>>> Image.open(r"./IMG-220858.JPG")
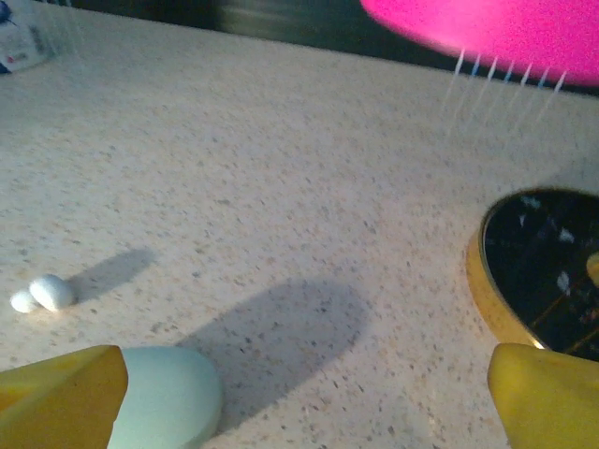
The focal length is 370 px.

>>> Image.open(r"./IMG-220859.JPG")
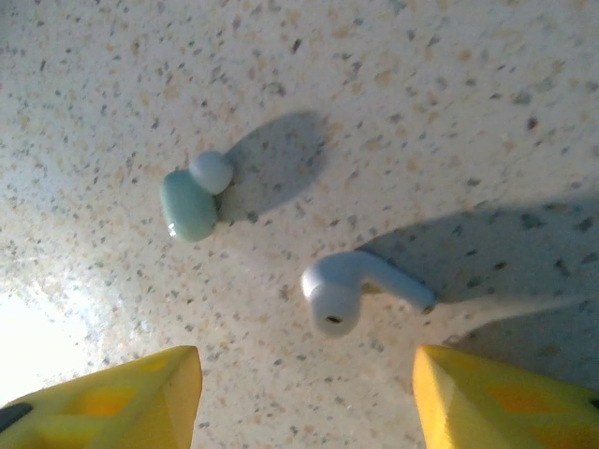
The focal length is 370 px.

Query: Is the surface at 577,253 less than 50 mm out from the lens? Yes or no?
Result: No
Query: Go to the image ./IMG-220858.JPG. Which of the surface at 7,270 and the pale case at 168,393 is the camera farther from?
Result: The surface at 7,270
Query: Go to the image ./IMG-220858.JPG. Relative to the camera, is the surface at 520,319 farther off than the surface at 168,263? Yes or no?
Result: No
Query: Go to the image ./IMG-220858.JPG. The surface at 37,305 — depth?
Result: 185 mm
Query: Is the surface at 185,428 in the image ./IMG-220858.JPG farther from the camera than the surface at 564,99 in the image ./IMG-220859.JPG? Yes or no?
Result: Yes
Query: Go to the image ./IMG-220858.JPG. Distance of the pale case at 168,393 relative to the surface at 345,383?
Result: 80 mm
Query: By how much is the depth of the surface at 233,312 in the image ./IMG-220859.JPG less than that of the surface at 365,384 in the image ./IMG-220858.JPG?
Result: 57 mm
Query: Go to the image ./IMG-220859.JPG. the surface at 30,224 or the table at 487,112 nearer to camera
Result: The table at 487,112
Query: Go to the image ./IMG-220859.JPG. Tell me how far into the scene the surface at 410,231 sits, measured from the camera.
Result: 91 mm
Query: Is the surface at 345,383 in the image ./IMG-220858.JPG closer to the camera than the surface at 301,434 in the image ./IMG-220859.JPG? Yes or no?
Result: No
